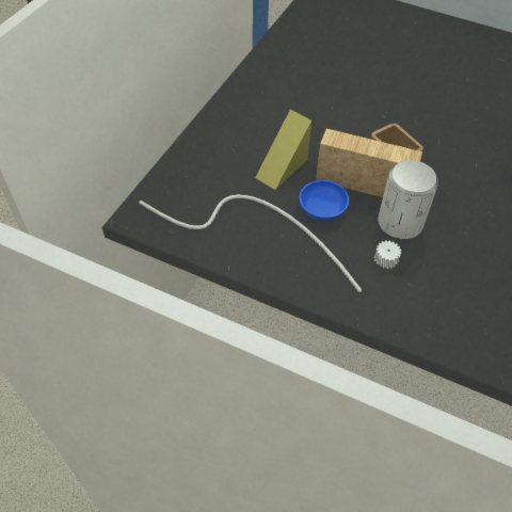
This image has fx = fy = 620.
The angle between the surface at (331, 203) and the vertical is 89 degrees.
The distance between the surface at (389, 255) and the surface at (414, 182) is 5 in.
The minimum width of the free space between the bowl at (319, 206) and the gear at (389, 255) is 3 in.
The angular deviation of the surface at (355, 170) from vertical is 0 degrees.
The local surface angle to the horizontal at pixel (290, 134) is 44 degrees.
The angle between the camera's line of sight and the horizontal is 53 degrees.
